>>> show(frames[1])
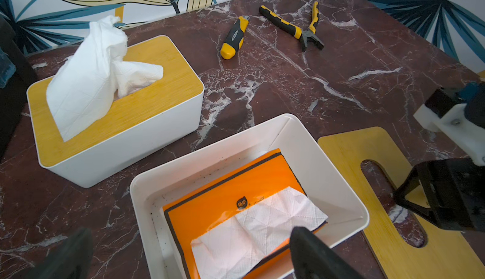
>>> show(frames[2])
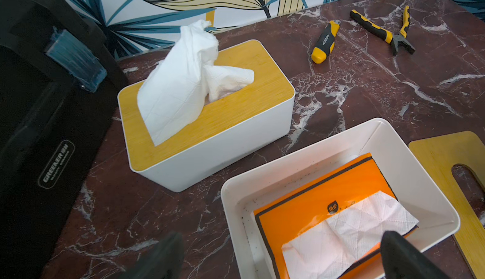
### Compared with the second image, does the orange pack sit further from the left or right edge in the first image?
right

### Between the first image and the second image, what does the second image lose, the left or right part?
right

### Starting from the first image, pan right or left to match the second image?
left

